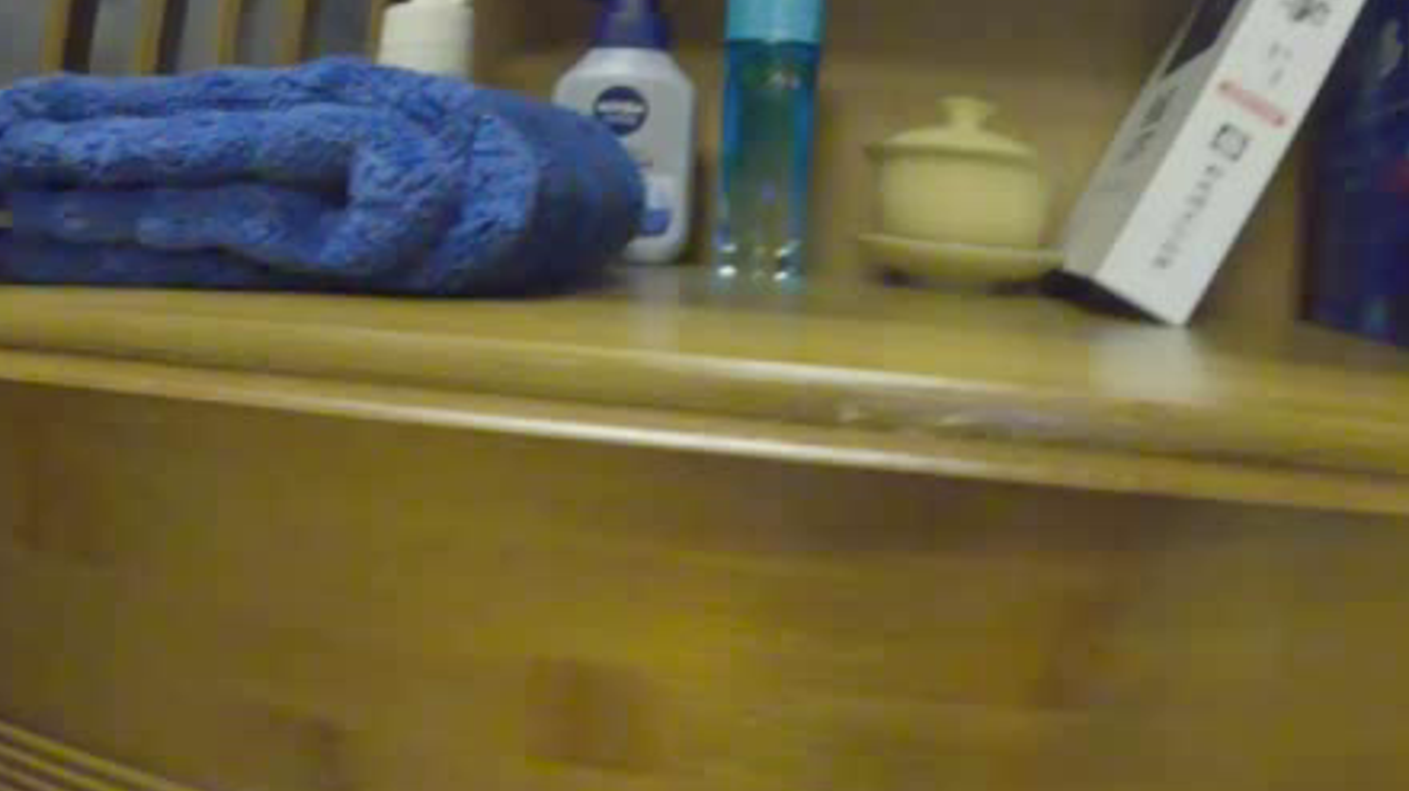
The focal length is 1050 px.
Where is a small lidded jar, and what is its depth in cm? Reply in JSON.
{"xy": [959, 184], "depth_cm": 36.4}
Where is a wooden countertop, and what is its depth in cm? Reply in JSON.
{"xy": [975, 376], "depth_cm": 14.9}
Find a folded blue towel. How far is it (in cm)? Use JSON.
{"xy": [302, 177], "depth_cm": 20.1}
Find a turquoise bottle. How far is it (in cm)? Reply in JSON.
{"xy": [770, 120], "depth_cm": 38.8}
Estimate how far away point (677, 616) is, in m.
0.140
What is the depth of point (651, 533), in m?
0.138
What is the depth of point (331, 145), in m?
0.197
